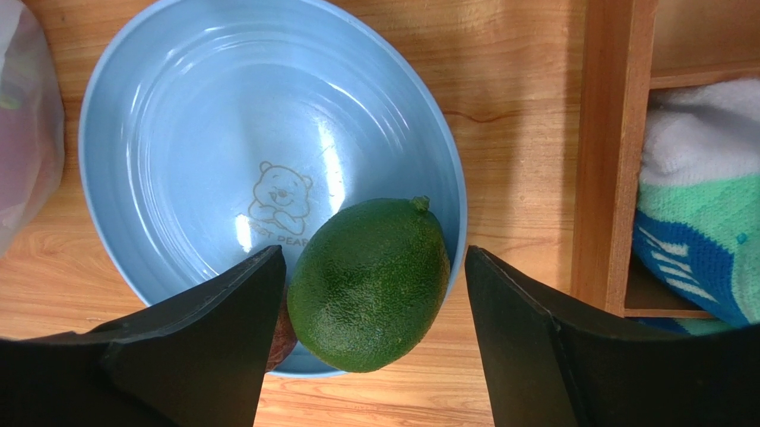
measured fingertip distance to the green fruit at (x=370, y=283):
1 centimeter.
